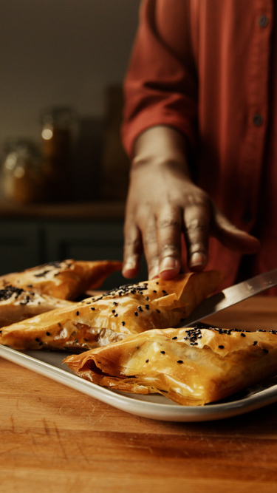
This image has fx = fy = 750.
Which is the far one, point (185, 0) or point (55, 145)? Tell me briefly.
That would be point (55, 145).

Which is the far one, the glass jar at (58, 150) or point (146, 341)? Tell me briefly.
That would be the glass jar at (58, 150).

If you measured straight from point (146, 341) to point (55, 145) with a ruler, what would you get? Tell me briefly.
They're about 1.13 meters apart.

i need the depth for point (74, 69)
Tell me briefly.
It's about 1.83 meters away.

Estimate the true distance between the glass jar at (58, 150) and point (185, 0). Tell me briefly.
Best guess: 0.73 meters.

